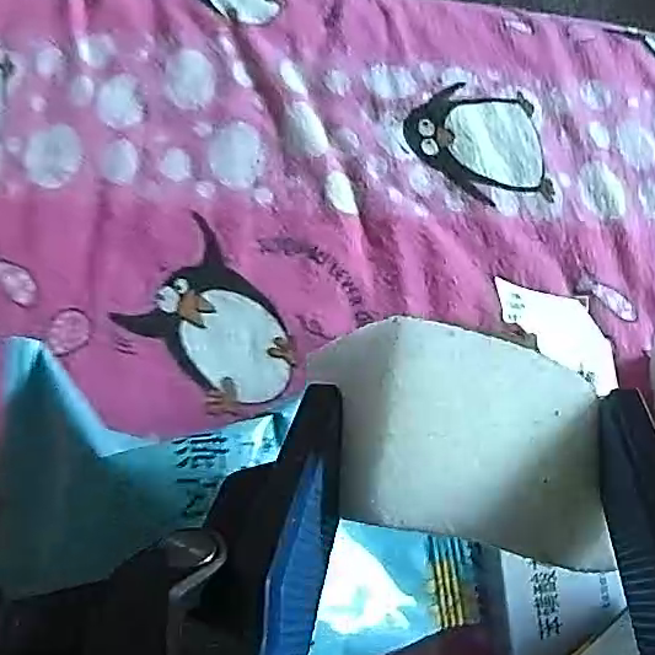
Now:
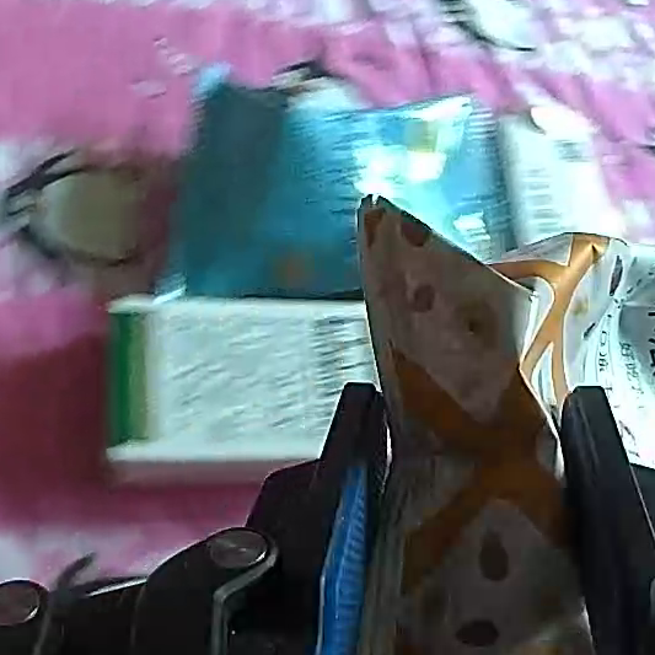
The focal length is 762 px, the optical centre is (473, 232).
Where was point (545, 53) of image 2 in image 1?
[563, 190]
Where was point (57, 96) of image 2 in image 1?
out of view
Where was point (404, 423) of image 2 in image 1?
moved
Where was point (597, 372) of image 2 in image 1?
out of view
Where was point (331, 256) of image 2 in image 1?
out of view
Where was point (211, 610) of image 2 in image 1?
on the gripper
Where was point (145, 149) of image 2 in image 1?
out of view
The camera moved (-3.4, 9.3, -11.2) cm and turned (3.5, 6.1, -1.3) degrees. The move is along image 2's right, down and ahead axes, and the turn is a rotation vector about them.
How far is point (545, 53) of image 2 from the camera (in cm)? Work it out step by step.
Match in image 1: (563, 190)
Lens distortion: small
With the camera's turn undone = (563, 190) rotated by (-3.5, -6.1, 1.3) degrees = (482, 238)
Disparity in y = 238 - 53 = 185 px
Pixels from centre = 238 - 232 = 6 px
Depth = (focal length * move down - pixels from centre * move ahead) / disparity = (762 * 9.3 - 6 * (-11.2)) / 185 = (7086.6 - (-67.2)) / 185 = 7153.8 / 185 = 38.7 cm
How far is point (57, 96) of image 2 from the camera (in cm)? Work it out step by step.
Match in image 1: out of view, so can't triangulate
Depth: about 25.8 cm
